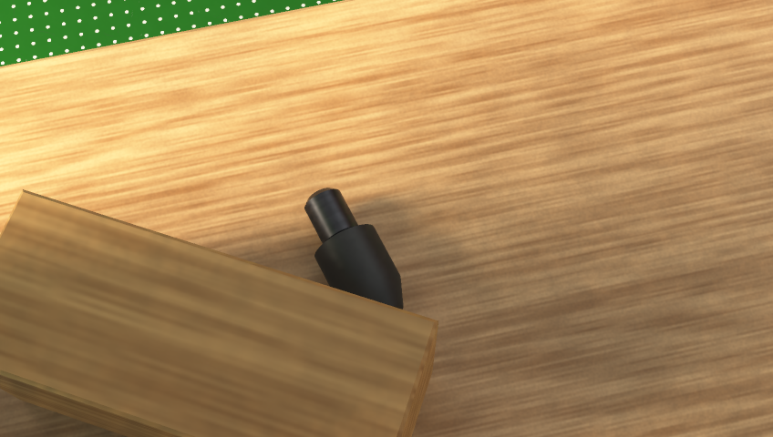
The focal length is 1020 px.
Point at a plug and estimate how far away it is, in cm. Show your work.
Position in the image: (352, 251)
Opposite edges: (322, 270), (380, 238)
Span in pixels = √((380 − 322)² + (270 − 238)²) = 66 px
Actual span ≈ 1.6 cm
Distance = focal length × actual span ÷ span in pixels = 1020 × 1.6 ÷ 66 = 24.7 cm
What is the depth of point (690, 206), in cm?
26.1
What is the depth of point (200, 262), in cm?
20.7
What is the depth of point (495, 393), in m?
0.244
